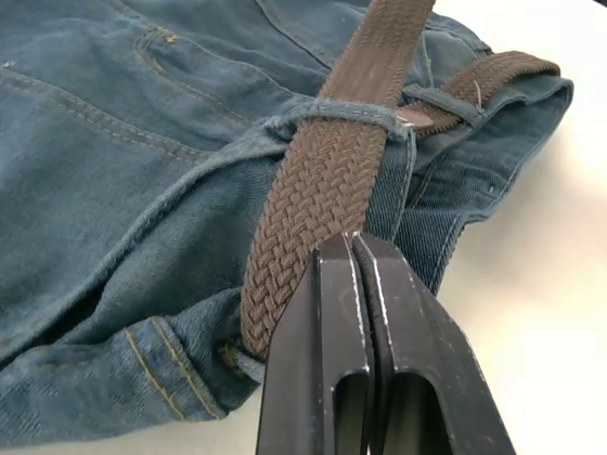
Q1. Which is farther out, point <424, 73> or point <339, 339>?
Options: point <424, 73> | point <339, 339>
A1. point <424, 73>

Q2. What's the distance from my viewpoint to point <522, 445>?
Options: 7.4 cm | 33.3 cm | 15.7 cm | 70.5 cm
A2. 15.7 cm

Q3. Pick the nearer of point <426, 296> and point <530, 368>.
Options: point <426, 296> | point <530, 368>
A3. point <426, 296>

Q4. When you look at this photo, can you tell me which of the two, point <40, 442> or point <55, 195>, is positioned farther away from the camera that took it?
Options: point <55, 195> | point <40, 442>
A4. point <55, 195>

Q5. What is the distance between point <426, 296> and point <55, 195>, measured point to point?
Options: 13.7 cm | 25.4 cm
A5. 13.7 cm

